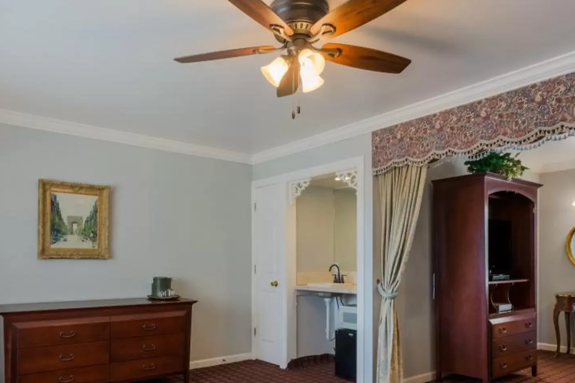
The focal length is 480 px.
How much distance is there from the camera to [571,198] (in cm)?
644

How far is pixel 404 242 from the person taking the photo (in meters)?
4.28

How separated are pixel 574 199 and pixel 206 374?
517 centimetres

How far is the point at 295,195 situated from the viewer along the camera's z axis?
17.5 ft

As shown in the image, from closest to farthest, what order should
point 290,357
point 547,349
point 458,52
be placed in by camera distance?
point 458,52 → point 290,357 → point 547,349

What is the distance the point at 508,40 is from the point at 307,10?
50.8 inches

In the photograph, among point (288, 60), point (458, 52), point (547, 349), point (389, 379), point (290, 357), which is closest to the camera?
point (288, 60)

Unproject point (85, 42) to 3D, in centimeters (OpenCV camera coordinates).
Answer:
(-119, -84, 292)

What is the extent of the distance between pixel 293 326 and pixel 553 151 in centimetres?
372

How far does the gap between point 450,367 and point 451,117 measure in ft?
8.11

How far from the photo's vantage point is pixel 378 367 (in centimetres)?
415

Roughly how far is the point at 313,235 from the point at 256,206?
0.86 metres

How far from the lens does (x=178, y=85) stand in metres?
3.58

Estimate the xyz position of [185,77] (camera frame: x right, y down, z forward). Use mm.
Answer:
(-705, -754, 3422)

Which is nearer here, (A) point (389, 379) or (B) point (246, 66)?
(B) point (246, 66)

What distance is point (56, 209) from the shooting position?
14.6ft

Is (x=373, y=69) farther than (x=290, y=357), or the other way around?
(x=290, y=357)

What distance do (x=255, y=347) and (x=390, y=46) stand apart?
387cm

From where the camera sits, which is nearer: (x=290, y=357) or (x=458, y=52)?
(x=458, y=52)

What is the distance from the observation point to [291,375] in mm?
4793

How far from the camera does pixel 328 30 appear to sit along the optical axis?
233cm

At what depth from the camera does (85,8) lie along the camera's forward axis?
2.54m

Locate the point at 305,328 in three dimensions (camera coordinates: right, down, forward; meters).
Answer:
(0.20, 1.63, 5.42)
